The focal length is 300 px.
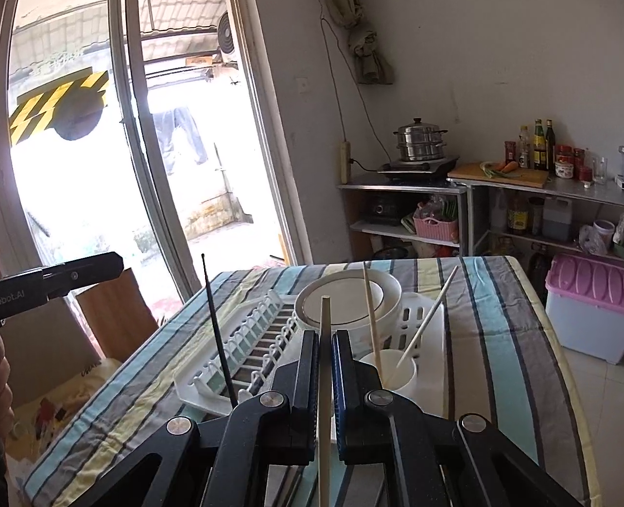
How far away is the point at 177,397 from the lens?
39.2 centimetres

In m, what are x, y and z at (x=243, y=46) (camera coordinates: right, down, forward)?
(-0.362, -1.072, 1.252)

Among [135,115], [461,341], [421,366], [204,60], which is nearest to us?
[421,366]

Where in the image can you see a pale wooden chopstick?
[324,424]

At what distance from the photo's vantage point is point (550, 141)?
3.396 feet

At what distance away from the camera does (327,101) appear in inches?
59.05

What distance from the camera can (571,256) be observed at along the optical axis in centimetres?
106.8

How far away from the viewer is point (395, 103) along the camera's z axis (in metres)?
1.656

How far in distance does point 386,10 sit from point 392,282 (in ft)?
6.070

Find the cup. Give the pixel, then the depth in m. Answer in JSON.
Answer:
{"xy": [396, 377], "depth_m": 0.296}

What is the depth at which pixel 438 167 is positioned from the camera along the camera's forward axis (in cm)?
127.3

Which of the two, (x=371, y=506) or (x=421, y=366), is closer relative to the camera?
(x=371, y=506)

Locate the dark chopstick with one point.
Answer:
[219,343]

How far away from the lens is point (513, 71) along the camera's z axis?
3.467ft

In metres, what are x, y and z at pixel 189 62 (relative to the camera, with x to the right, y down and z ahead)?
(-1.325, -2.065, 2.546)

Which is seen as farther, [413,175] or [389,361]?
[413,175]

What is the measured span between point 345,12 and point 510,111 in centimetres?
108.0

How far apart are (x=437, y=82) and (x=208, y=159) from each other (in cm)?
243.4

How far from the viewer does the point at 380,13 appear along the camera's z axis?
139.6 cm

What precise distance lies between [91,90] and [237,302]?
116.6 cm
